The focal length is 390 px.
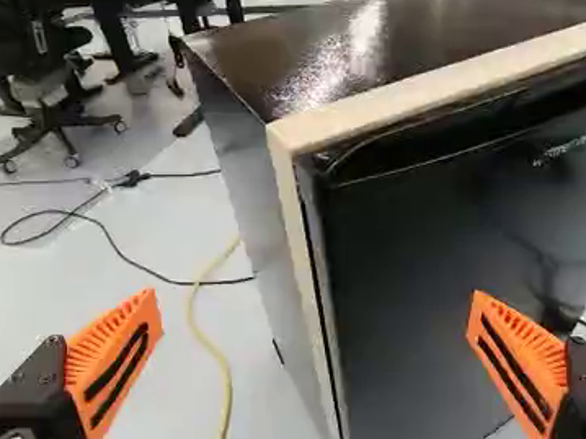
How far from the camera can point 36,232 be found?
1.64 m

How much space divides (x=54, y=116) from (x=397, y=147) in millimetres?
2477

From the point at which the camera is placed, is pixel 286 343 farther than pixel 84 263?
No

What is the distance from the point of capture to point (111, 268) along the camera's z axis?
1.40 metres

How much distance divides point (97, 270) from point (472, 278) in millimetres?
1340

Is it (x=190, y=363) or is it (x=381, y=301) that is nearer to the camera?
(x=381, y=301)

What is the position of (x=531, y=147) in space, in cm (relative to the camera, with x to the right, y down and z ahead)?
(20.1, -6.0, 31.7)

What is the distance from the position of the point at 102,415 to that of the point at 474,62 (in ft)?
1.22

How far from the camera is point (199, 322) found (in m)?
1.16

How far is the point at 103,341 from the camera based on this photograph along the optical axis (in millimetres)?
144

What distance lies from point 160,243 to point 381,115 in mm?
1319

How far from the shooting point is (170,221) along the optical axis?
158.0cm

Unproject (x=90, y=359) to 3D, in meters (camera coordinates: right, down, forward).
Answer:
(-0.068, 0.048, 0.135)

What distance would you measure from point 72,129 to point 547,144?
268.1 centimetres

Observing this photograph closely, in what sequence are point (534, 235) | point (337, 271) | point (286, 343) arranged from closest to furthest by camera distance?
point (337, 271) < point (534, 235) < point (286, 343)

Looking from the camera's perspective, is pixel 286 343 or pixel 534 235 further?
pixel 286 343

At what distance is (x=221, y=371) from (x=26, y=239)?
110.5 centimetres

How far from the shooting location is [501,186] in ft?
1.09

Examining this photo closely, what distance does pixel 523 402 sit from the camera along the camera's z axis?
131 mm

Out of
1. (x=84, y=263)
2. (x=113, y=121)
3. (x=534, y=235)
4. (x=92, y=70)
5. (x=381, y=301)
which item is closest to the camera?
(x=381, y=301)

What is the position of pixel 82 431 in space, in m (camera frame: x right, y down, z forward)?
(-0.065, 0.066, 0.124)

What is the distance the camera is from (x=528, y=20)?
41.7 centimetres

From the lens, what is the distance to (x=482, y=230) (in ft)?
1.17
